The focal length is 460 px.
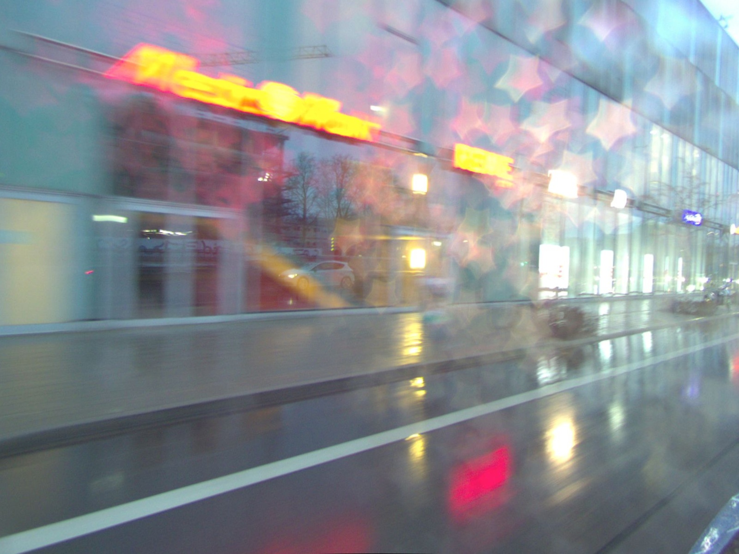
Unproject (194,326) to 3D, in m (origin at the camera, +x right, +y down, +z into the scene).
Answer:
(-3.58, 0.97, 9.49)

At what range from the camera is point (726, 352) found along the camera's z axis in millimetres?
8871

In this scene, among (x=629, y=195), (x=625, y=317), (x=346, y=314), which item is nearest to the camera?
(x=346, y=314)

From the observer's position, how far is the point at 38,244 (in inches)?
317

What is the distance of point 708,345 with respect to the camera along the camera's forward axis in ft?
32.4

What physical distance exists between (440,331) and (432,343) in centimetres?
126

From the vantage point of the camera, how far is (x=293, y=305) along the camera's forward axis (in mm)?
11077

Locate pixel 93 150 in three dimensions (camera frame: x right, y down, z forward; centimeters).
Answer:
(-504, -222, 846)

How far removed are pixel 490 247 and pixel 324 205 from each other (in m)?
6.82

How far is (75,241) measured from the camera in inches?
330

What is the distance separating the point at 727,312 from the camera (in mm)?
17356

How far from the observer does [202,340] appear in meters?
8.10

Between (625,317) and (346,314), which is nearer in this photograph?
(346,314)

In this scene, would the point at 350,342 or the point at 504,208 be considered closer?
the point at 350,342

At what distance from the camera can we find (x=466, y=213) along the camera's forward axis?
15.0m

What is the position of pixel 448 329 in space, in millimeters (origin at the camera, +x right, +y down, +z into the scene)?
(1713, 1102, 9910)

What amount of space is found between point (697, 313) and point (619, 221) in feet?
20.3

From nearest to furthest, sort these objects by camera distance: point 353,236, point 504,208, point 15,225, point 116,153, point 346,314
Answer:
point 15,225 < point 116,153 < point 346,314 < point 504,208 < point 353,236

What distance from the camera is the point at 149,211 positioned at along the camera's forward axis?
9094 mm

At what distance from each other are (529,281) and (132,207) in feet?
63.6

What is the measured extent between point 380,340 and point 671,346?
6300mm

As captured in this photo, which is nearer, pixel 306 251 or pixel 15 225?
pixel 15 225

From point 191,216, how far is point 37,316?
3.17 m
